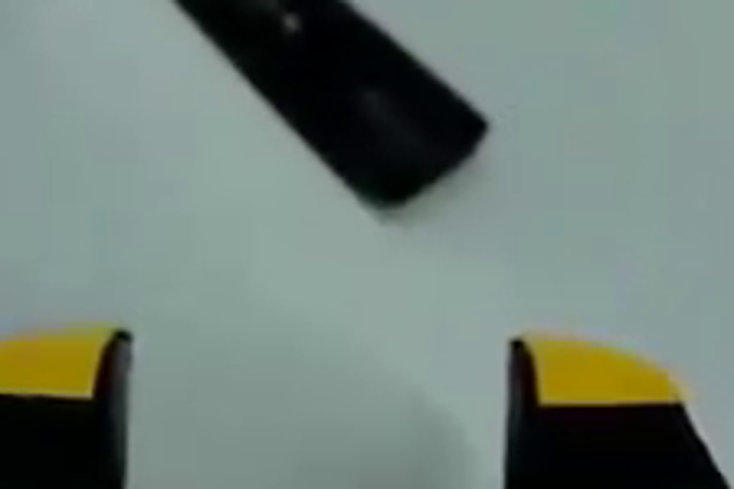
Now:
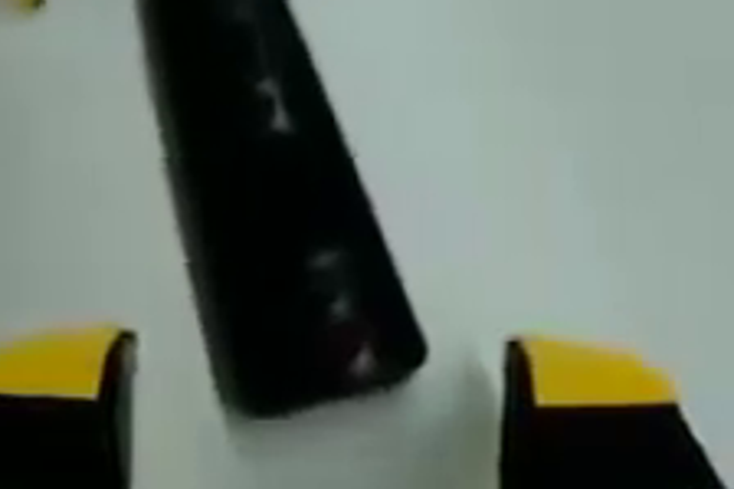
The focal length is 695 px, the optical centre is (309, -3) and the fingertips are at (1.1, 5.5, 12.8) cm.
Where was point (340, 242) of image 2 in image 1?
[375, 85]
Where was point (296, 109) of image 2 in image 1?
[301, 10]
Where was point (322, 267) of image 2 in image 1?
[371, 101]
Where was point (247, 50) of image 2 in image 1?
out of view
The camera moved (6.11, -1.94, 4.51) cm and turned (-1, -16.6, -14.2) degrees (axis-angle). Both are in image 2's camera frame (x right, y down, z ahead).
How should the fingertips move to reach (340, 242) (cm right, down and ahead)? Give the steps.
Match in image 1: (375, 85)
Lens distortion: small
Without the rotation = (375, 85) rotated by (1, 16.6, 14.2) degrees = (563, 119)
Disparity in x = 563 - 340 = 223 px
Pixels from centre = 563 - 309 = 254 px
Depth = (focal length * move right - pixels from centre * move ahead) / disparity = (695 * 6.11 - 254 * 4.51) / 223 = (4246.45 - 1145.54) / 223 = 3100.91 / 223 = 13.9 cm
Right of the camera ~ 0.6 cm
Down from the camera ~ 5.1 cm
From the fingertips = (right, down, depth) - fingertips = (0.6, 5.1, 13.9) - (1.1, 5.5, 12.8) = (-0.5, -0.4, 1.1) cm
Between the fingers? maybe
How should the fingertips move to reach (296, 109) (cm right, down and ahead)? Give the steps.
Match in image 1: (301, 10)
Lens distortion: small
Without the rotation = (301, 10) rotated by (1, 16.6, 14.2) degrees = (504, 21)
Disparity in x = 504 - 296 = 208 px
Pixels from centre = 504 - 309 = 195 px
Depth = (focal length * move right - pixels from centre * move ahead) / disparity = (695 * 6.11 - 195 * 4.51) / 208 = (4246.45 - 879.45) / 208 = 3367 / 208 = 16.2 cm
Right of the camera = (x - centre x) * depth / focal length = (296 - 309) * 16.2 / 695 = -0.3 cm
Down from the camera = (y - centre y) * depth / focal length = (109 - (-3)) * 16.2 / 695 = 2.6 cm
From the fingertips = (right, down, depth) - fingertips = (-0.3, 2.6, 16.2) - (1.1, 5.5, 12.8) = (-1.4, -2.9, 3.4) cm
Between the fingers? no
